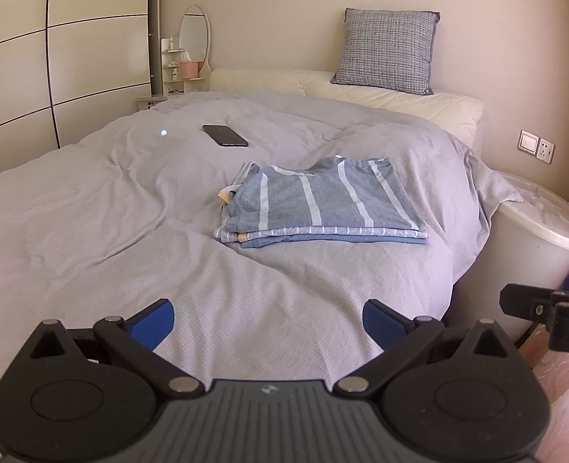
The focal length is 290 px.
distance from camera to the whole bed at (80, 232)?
~461 mm.

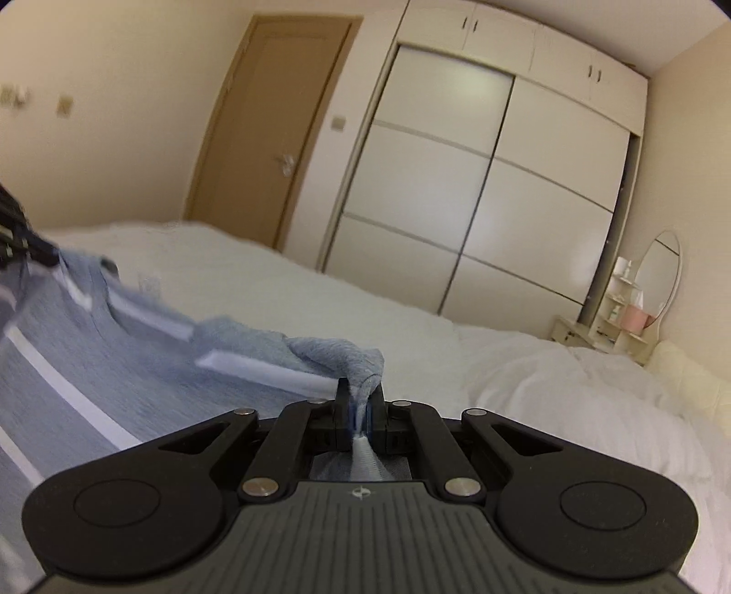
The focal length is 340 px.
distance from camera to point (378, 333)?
~679 mm.

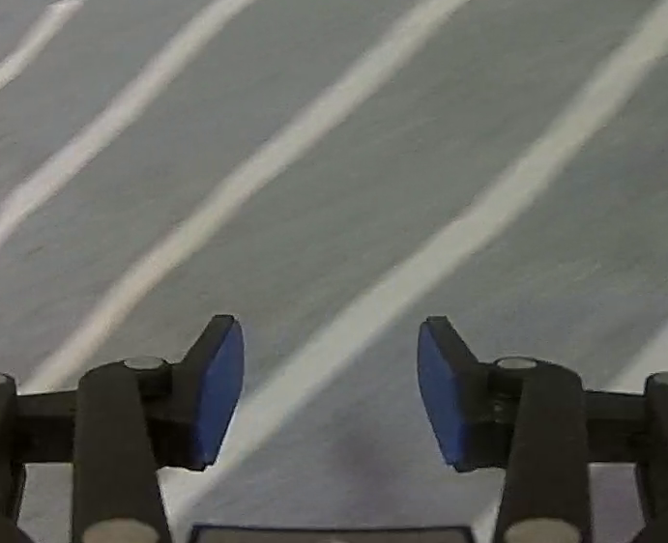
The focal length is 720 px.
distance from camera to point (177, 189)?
~283 mm.

